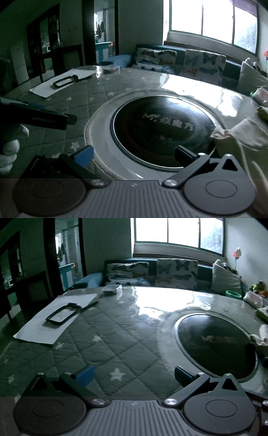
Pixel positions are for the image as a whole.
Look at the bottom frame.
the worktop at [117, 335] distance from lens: 0.26 meters
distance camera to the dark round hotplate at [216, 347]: 0.23 meters
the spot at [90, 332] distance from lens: 0.27 meters
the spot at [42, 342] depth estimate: 0.24 meters
